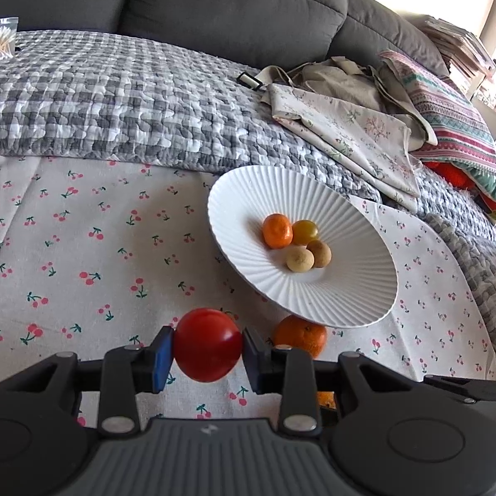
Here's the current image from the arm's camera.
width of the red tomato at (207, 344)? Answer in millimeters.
Approximately 33 millimeters.
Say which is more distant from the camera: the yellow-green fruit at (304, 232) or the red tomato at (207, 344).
The yellow-green fruit.
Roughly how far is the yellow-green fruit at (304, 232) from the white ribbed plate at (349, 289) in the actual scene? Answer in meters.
Approximately 0.077 meters.
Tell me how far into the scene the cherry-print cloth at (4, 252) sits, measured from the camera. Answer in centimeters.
Approximately 22.7 centimeters.
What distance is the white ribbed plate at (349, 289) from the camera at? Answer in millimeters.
Approximately 286 millimeters.
